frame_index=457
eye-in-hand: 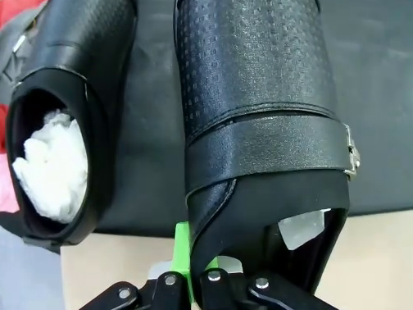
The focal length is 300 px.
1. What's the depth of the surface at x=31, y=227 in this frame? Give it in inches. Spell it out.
seven inches
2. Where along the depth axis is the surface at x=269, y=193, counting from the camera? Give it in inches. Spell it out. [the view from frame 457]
four inches
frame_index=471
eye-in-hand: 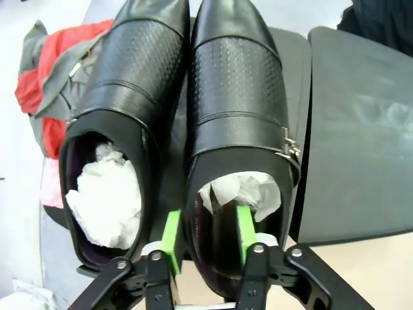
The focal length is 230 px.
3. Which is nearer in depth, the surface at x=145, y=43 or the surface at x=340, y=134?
the surface at x=145, y=43
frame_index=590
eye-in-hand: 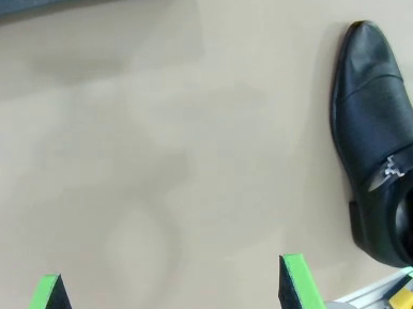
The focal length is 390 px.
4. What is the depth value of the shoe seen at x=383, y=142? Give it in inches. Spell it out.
fifteen inches
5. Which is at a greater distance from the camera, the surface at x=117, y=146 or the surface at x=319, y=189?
the surface at x=319, y=189
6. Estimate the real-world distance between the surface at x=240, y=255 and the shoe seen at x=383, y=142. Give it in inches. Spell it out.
eight inches
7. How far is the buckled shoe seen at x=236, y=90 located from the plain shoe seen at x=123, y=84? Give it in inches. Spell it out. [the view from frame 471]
three inches
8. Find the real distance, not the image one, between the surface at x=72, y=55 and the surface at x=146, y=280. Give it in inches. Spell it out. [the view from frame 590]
nine inches
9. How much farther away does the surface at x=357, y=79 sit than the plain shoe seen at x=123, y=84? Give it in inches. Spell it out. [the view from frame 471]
three inches
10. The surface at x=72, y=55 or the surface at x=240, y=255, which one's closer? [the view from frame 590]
the surface at x=72, y=55
